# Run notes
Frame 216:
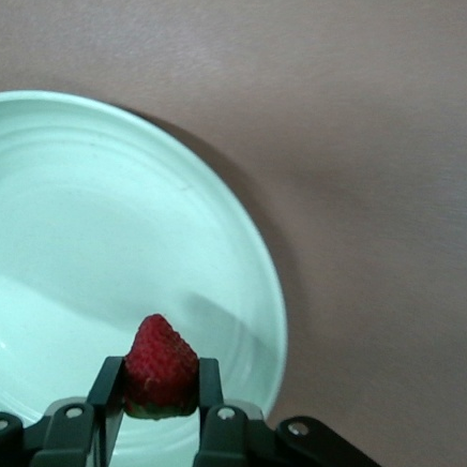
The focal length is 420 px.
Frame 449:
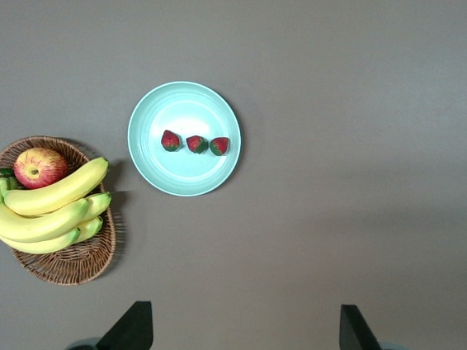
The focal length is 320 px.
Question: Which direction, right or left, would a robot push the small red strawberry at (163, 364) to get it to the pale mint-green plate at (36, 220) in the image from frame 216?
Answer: left

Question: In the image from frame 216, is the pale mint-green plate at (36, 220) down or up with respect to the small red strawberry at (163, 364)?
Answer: up

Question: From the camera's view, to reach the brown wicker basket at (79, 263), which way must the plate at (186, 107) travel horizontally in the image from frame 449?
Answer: left

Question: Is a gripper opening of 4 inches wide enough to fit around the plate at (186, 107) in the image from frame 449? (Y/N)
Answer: N

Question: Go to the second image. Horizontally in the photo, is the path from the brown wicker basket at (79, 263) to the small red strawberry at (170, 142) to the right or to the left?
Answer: right

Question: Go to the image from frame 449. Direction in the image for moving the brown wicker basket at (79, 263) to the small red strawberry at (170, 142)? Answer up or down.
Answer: up

